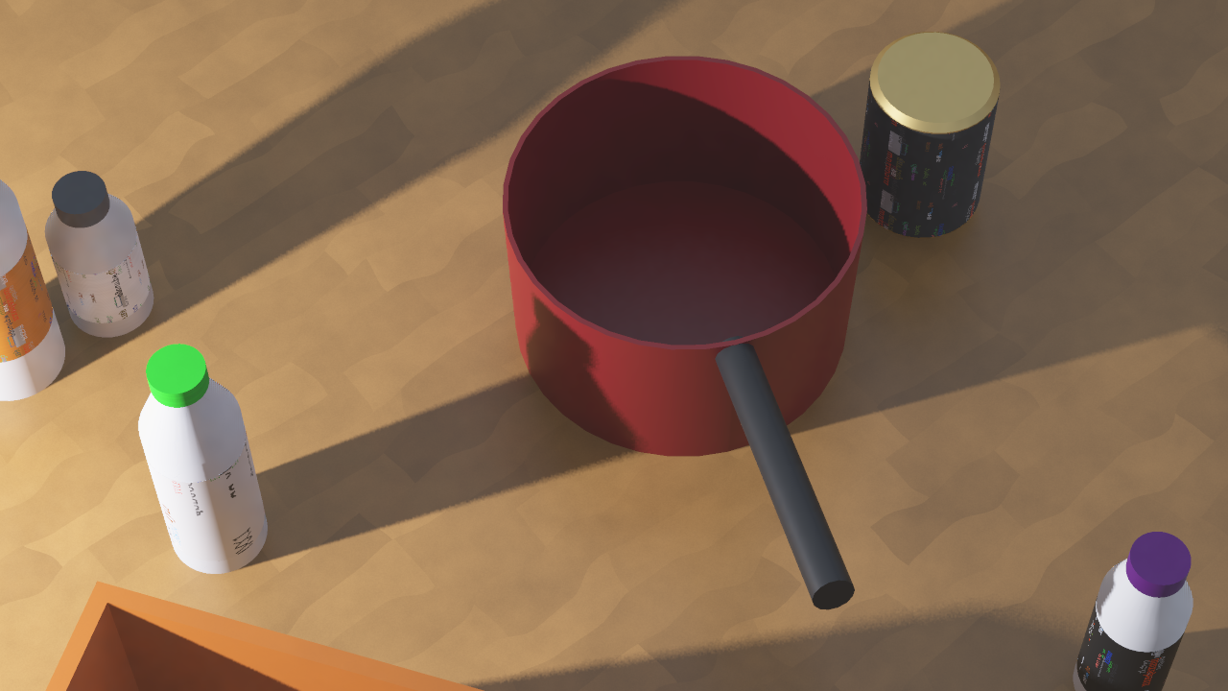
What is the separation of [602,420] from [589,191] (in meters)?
0.164

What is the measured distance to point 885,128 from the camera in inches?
58.68

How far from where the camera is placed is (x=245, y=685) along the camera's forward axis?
1.273 meters

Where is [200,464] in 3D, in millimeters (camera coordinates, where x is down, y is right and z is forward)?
(61, -212, 1345)

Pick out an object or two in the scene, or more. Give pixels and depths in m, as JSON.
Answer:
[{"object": "can", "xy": [928, 132], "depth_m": 1.473}]

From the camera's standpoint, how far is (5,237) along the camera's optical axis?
54.89 inches

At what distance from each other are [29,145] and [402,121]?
0.228 meters

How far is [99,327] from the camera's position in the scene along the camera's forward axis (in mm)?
1519

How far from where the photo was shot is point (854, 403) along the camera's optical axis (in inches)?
59.03

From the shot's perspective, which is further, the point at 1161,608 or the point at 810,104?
the point at 810,104

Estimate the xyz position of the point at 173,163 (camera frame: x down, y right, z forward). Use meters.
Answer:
(-0.111, -0.268, 1.596)

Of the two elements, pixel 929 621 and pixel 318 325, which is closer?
pixel 929 621

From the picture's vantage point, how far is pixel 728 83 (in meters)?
1.502

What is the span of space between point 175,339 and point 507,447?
20.9cm

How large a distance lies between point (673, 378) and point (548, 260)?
0.173 metres

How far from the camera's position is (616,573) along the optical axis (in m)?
1.440

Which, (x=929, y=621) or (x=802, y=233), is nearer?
(x=929, y=621)

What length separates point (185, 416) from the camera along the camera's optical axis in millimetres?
1327
